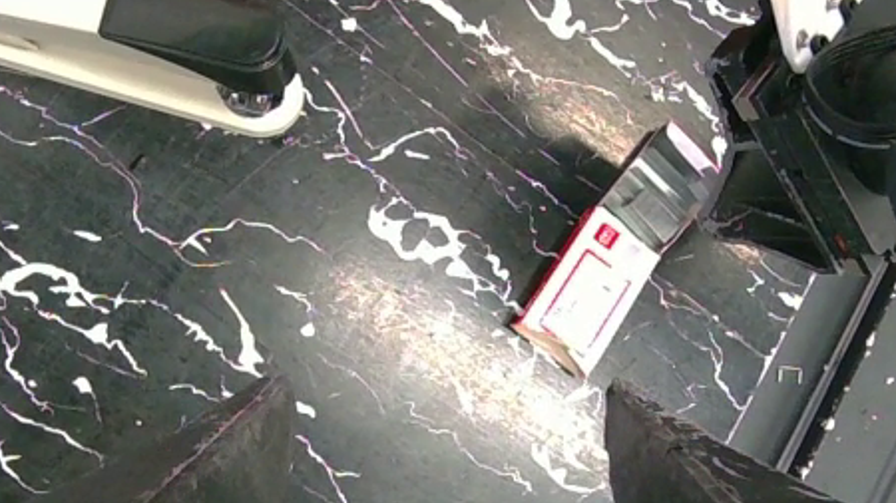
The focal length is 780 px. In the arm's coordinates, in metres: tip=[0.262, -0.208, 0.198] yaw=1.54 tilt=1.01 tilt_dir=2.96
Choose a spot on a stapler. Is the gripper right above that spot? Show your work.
Stapler: at (198, 54)
Where the gripper would land: (343, 399)
Gap right in the picture ~ -0.061 m
Gap up in the picture ~ 0.118 m
Picture right, in the arm's axes = (cos(yaw), sin(yaw)) = (cos(1.54), sin(1.54)) = (0.031, 1.000)
Picture up, in the arm's axes = (-sin(yaw), cos(yaw)) = (-1.000, 0.031)
Move = gap right * picture right + gap up * picture up = -0.061 * (0.031, 1.000) + 0.118 * (-1.000, 0.031) = (-0.120, -0.057) m
Target = tip + move = (0.262, -0.208) + (-0.120, -0.057) = (0.142, -0.265) m
Length of the move = sqrt((-0.120)**2 + (-0.057)**2) = 0.133 m
Lined up (within 0.02 m)? 0.133 >= 0.02, so no
